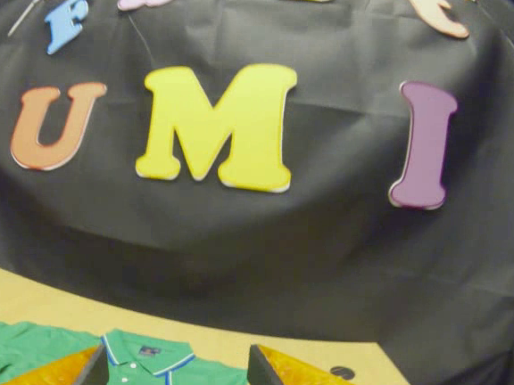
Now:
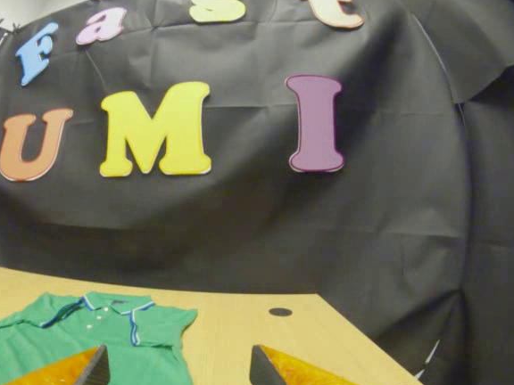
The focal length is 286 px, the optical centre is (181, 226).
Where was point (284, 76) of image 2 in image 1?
[392, 78]
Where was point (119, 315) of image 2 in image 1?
[150, 377]
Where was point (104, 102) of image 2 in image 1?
[149, 79]
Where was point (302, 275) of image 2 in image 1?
[369, 326]
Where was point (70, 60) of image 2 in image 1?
[109, 26]
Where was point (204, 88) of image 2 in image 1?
[290, 76]
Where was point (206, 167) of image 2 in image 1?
[283, 183]
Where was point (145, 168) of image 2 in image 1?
[198, 173]
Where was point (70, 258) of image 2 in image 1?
[89, 273]
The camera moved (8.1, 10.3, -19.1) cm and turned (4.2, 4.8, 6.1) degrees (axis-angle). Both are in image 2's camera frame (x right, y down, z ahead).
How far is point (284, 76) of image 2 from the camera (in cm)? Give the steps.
In image 1: (392, 78)
Lens distortion: too large to triangulate
Depth ≈ 67.4 cm
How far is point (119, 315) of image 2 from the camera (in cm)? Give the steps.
In image 1: (150, 377)
Lens distortion: too large to triangulate
Depth ≈ 56.7 cm
